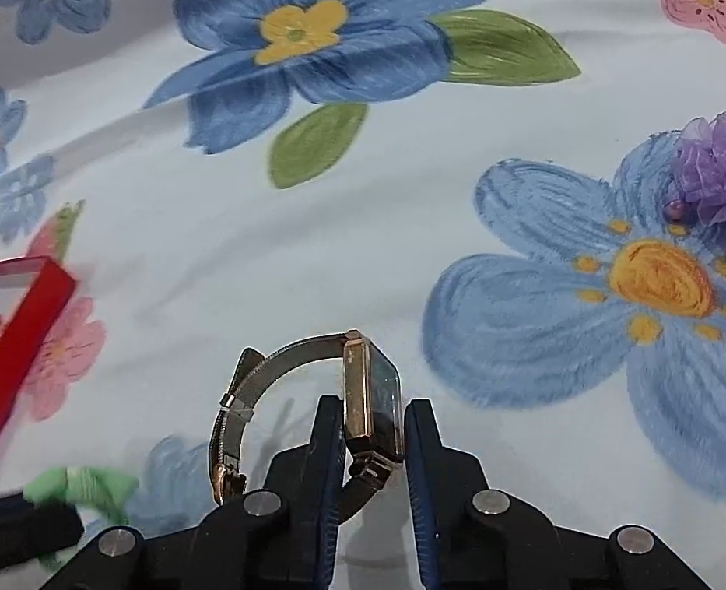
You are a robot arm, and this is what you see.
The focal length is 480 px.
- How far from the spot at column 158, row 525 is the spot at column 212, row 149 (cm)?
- About 22.4 cm, straight-line.
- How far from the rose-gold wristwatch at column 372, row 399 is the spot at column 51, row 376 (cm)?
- About 21.5 cm, straight-line.
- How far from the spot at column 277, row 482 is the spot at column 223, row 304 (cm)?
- About 13.2 cm, straight-line.
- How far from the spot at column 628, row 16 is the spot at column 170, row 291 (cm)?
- About 32.4 cm, straight-line.
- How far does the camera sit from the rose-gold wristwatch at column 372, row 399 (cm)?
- That's 11.6 cm.
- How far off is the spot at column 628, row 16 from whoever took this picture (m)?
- It's 0.239 m away.
